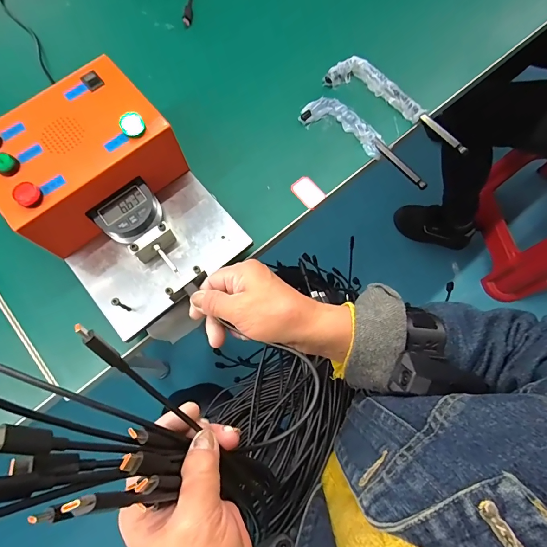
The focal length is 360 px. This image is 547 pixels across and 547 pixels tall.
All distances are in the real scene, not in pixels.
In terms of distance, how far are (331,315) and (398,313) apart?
53 millimetres

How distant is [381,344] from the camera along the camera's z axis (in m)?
0.277

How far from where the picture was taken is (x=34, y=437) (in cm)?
15.0

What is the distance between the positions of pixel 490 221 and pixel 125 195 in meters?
1.028

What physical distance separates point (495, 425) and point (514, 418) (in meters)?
0.011

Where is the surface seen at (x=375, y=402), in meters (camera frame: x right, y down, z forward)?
(0.081, 0.103, 0.281)

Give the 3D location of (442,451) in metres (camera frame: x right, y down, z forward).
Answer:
(0.095, 0.100, 0.196)

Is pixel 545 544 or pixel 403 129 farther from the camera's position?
pixel 403 129

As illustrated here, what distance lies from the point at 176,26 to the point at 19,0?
0.722ft

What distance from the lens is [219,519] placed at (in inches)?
7.51

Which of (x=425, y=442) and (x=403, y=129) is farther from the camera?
(x=403, y=129)

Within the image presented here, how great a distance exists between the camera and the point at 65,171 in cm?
29.9

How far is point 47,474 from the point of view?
0.155 metres

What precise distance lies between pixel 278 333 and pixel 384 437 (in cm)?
10.6

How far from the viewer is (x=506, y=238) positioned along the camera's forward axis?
985mm

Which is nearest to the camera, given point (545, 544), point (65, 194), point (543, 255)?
point (545, 544)

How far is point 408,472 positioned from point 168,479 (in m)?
0.135

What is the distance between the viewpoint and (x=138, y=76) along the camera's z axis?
430 millimetres

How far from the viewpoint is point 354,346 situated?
27.7 centimetres

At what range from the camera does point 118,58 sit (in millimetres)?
451

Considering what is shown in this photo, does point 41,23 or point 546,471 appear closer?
point 546,471

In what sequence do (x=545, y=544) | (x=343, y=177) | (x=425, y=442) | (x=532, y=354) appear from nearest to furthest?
(x=545, y=544) → (x=425, y=442) → (x=532, y=354) → (x=343, y=177)

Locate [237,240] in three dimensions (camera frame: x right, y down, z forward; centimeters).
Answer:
(-3.4, -3.2, 34.6)
